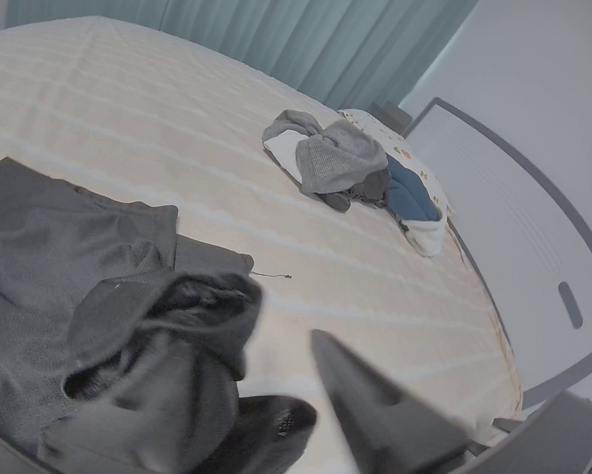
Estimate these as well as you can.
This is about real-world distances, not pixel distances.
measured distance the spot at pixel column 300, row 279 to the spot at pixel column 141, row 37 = 101 cm
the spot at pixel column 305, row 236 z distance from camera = 29 cm
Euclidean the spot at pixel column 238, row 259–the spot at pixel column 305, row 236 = 12 cm
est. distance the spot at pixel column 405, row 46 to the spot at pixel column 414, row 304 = 166 cm
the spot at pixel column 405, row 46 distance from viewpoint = 111 cm
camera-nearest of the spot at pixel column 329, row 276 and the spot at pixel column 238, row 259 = The spot at pixel column 238, row 259
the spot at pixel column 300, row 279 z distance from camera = 24 cm
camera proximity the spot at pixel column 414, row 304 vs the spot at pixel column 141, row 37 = The spot at pixel column 414, row 304
